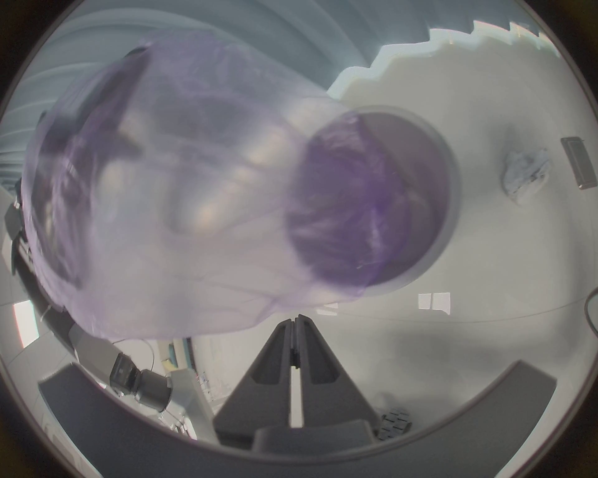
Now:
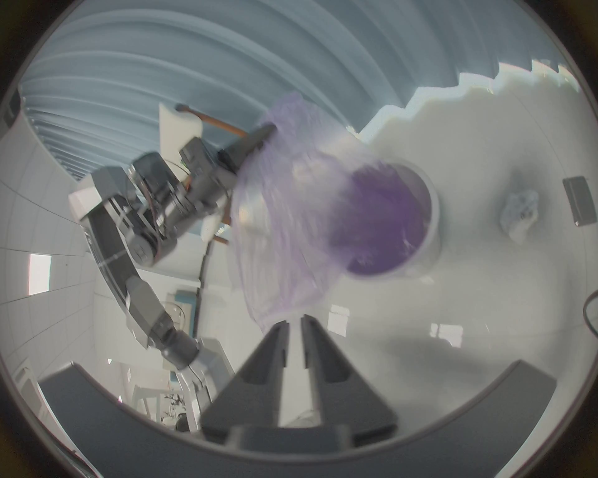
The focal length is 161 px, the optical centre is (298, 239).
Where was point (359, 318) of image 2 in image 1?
[350, 312]
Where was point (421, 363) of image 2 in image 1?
[428, 354]
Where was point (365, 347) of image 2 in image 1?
[362, 343]
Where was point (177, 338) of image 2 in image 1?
[143, 380]
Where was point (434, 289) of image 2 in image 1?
[434, 270]
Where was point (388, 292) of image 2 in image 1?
hidden
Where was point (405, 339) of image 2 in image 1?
[406, 331]
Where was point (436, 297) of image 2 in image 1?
[437, 279]
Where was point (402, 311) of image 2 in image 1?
[399, 299]
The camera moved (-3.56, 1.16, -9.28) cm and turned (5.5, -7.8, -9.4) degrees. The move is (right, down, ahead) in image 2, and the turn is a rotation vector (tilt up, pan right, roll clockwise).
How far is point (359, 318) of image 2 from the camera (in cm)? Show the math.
Same point in image 1: (350, 312)
Lens distortion: too large to triangulate
Estimated depth ≈ 44.8 cm
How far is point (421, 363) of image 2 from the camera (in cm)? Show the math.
Same point in image 1: (428, 354)
Lens distortion: too large to triangulate
Estimated depth ≈ 27.0 cm
